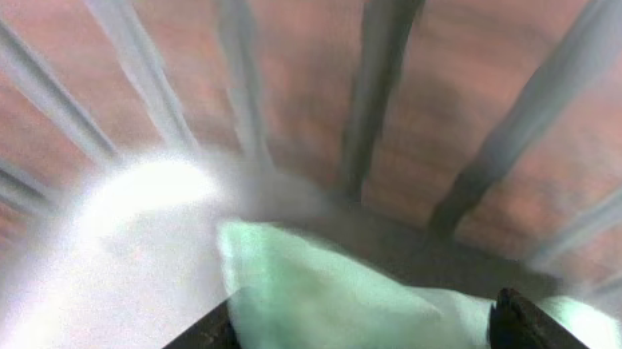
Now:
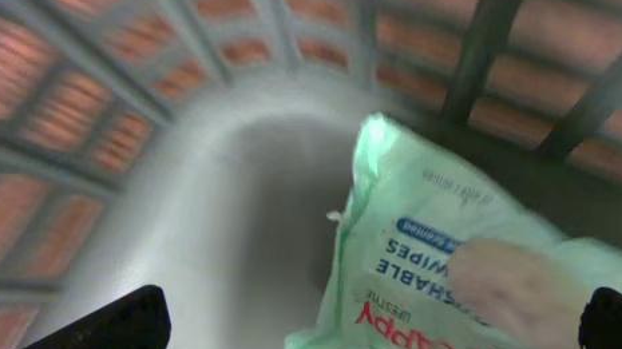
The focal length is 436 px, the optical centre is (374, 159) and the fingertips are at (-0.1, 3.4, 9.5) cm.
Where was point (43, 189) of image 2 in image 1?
out of view
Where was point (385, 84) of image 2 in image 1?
[276, 162]
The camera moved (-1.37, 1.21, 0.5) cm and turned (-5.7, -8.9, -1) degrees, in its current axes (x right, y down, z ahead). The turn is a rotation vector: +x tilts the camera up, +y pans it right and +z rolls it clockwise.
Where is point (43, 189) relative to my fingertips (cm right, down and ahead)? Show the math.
In image 1: out of view, so can't triangulate
Estimated depth ≈ 12.0 cm
Right of the camera = (x - centre x) × depth / focal length = (43 - 374) × 12.0 / 436 = -9.1 cm
Down from the camera = (y - centre y) × depth / focal length = (189 - 159) × 12.0 / 436 = 0.8 cm
Offset = (right, down, depth) - fingertips = (-9.1, 0.8, 12.0) - (-0.1, 3.4, 9.5) = (-9.0, -2.6, 2.5) cm
Between the fingers? no
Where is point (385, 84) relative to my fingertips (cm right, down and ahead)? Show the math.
In image 1: (276, 162)
Lens distortion: small
Without the rotation = (276, 162) rotated by (5.7, 8.9, 1) degrees = (345, 118)
Shift in x = 345 - 385 = -40 px
Pixels from centre = 345 - 374 = -29 px
Depth = (focal length × move right - pixels from centre × move ahead) / shift = (436 × (-1.37) - (-29) × 0.5) / (-40) = (-597.32 - (-14.5)) / (-40) = -582.82 / (-40) = 14.6 cm
Right of the camera = (x - centre x) × depth / focal length = (385 - 374) × 14.6 / 436 = 0.4 cm
Down from the camera = (y - centre y) × depth / focal length = (84 - 159) × 14.6 / 436 = -2.5 cm
Offset = (right, down, depth) - fingertips = (0.4, -2.5, 14.6) - (-0.1, 3.4, 9.5) = (0.5, -5.9, 5.1) cm
Between the fingers? no
